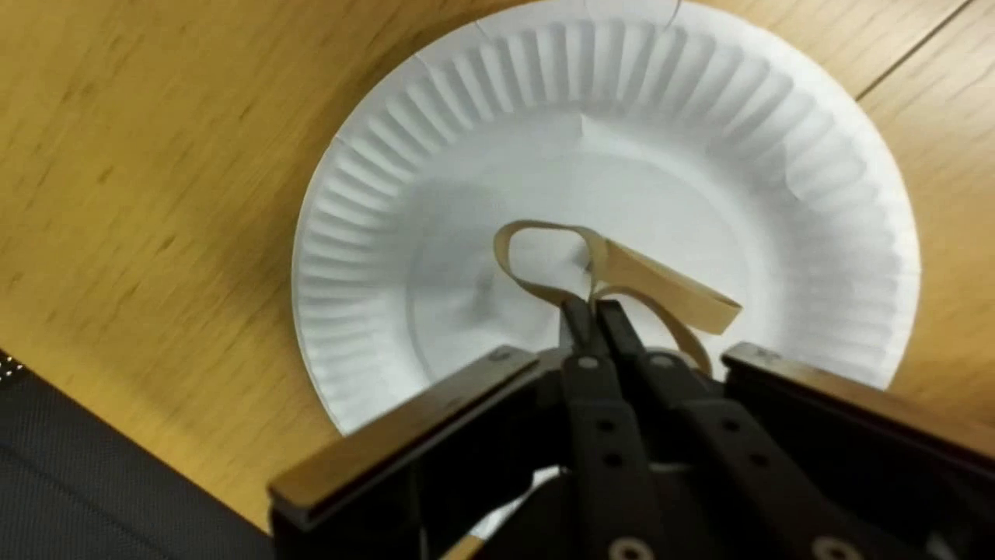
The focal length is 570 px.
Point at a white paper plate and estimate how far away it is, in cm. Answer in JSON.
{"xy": [350, 311], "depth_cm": 23.1}
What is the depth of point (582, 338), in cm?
14.0
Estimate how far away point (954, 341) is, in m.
0.210
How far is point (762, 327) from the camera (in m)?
0.218
